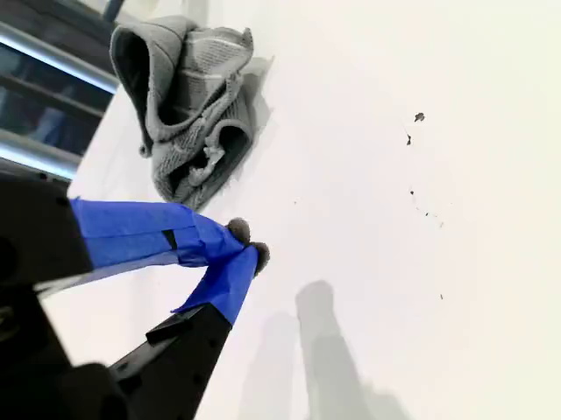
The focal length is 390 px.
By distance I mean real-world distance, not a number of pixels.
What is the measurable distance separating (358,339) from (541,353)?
0.059 metres

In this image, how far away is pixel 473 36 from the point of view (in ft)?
0.521

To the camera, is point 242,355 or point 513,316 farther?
point 242,355

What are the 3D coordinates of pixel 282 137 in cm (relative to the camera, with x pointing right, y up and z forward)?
(-0.1, 4.4, 24.1)

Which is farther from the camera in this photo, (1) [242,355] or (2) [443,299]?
(1) [242,355]

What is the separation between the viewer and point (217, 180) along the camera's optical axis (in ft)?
0.928

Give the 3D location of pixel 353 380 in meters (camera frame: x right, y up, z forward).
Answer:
(0.025, -0.061, 0.143)

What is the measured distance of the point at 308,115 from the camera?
0.227 meters

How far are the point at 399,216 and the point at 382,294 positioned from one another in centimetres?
3.1

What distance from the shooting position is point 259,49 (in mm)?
309

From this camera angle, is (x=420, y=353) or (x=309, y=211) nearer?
(x=420, y=353)

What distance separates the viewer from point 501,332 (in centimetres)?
11.3

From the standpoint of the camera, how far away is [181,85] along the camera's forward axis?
28.9cm

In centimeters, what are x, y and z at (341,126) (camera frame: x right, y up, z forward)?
(2.9, 4.2, 20.1)

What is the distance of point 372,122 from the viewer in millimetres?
185

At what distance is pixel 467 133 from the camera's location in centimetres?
14.5

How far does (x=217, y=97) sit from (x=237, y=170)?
50mm

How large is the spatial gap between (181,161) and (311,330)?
0.513 ft

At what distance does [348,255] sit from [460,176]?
0.176ft

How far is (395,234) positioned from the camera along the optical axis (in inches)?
5.99

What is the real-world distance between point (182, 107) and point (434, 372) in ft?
0.792
